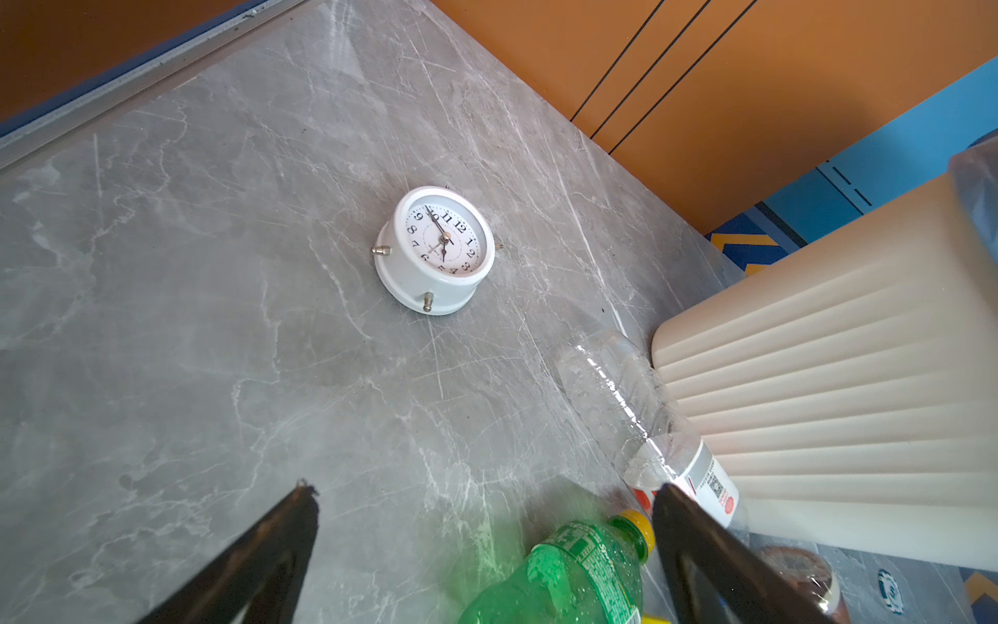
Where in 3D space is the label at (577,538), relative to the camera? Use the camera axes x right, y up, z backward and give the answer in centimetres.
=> (5.7, -13.7, -22.1)
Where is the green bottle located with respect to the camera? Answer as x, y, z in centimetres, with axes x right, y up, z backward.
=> (5.1, -14.5, -19.7)
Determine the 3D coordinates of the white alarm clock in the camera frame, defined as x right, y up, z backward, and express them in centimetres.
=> (-3.9, 4.0, -26.0)
